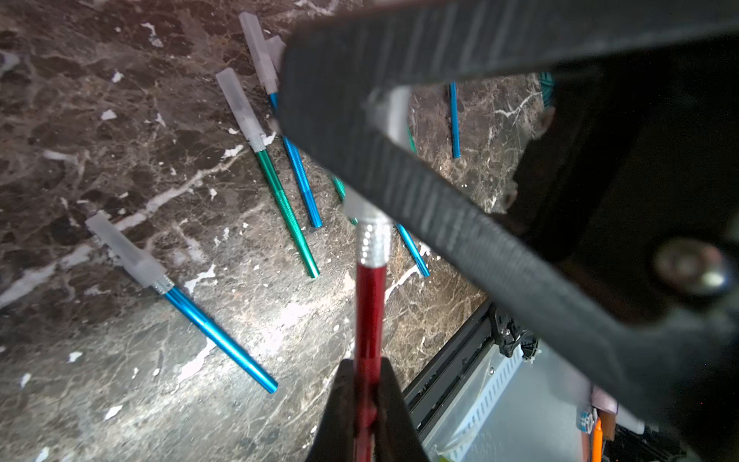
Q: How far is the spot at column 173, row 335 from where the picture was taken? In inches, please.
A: 6.0
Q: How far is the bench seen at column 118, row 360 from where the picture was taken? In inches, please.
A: 5.4
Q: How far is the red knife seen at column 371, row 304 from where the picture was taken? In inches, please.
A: 2.5
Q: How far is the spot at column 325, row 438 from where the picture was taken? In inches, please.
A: 2.5
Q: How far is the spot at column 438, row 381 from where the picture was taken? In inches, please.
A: 11.8
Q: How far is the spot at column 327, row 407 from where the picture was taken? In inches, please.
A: 2.9
